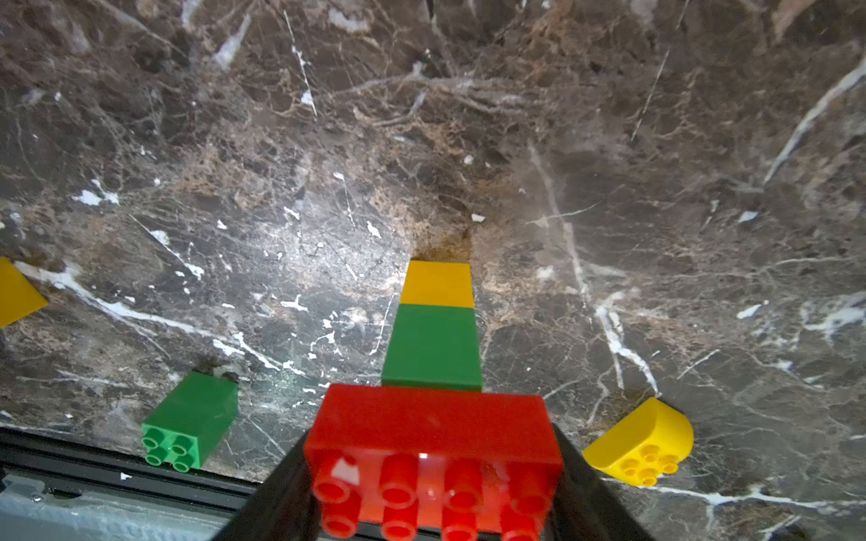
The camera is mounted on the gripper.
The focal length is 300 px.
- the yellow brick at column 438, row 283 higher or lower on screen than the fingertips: Higher.
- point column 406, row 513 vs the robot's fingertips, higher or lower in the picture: Lower.
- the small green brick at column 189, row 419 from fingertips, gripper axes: Left by 6in; down by 3in; forward by 2in.
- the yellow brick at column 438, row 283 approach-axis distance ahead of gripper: 2in.
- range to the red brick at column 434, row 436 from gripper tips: 1in.
